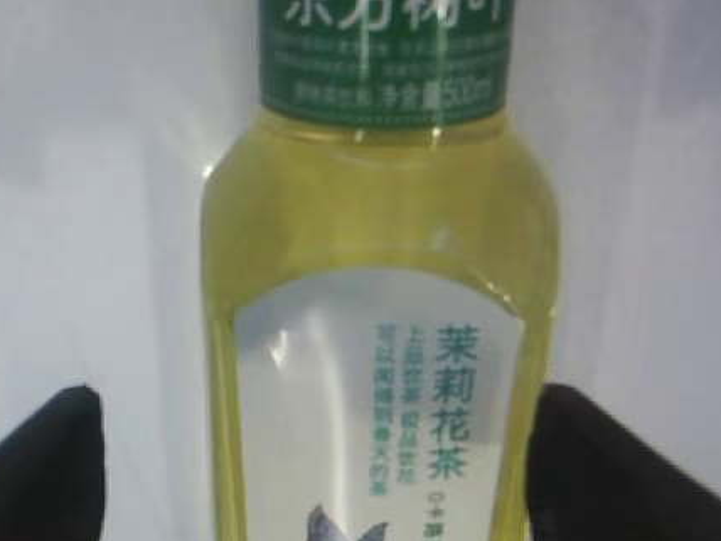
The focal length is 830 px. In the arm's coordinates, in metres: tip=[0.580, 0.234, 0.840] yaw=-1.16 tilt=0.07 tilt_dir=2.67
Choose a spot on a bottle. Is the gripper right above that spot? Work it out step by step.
Bottle: at (378, 356)
Where the gripper would land: (320, 407)
Error right in the picture ≈ 0.008 m
Error up in the picture ≈ 0.009 m
Picture right, in the arm's axes = (cos(yaw), sin(yaw)) = (cos(-1.16), sin(-1.16)) = (0.399, -0.917)
Picture up, in the arm's axes = (-sin(yaw), cos(yaw)) = (0.917, 0.399)
Move = error right × picture right + error up × picture up = 0.008 × (0.399, -0.917) + 0.009 × (0.917, 0.399) = (0.011, -0.004) m
Target = tip + move = (0.580, 0.234) + (0.011, -0.004) = (0.591, 0.230) m
Length of the move = √(0.011² + (-0.004)²) = 0.012 m
Lined up (within 0.02 m)? 0.012 < 0.02, so yes
